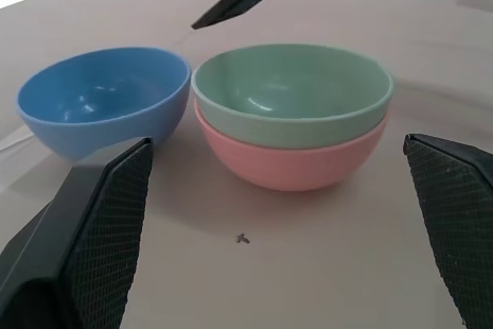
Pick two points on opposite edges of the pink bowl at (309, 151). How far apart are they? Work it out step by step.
True size ≈ 10.5 cm
Opposite edges: (208, 143), (367, 157)
Apparent size = √((367 − 208)² + (157 − 143)²) = 160 px
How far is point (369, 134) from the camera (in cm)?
25.4
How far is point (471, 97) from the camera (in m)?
0.390
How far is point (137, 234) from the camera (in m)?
0.091
